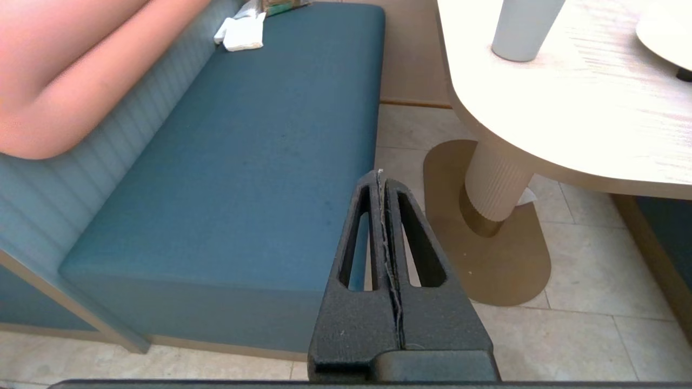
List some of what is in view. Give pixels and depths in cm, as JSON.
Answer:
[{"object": "floor", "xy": [567, 324], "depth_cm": 105.7}]

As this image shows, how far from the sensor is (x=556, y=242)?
4.068 feet

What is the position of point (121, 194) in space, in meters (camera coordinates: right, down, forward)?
(-0.432, -0.014, 0.664)

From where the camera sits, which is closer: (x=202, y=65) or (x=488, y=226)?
(x=202, y=65)

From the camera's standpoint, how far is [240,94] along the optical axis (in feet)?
2.930

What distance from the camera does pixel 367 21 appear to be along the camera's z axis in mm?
1197

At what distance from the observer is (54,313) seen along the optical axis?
2.480 feet

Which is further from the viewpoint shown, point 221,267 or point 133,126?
point 133,126

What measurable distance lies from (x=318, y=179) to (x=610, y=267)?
1.084 meters

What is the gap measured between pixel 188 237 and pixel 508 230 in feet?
3.396

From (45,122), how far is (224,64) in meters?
0.579

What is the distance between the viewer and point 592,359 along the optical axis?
99.3 cm

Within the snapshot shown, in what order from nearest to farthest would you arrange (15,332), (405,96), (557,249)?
(15,332)
(557,249)
(405,96)

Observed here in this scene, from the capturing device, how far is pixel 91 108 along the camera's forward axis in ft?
1.803

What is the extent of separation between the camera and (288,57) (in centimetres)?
102.2

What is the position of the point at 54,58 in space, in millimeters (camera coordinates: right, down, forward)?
(-424, -206, 501)

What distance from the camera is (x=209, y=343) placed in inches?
32.94

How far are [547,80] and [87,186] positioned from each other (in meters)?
0.734
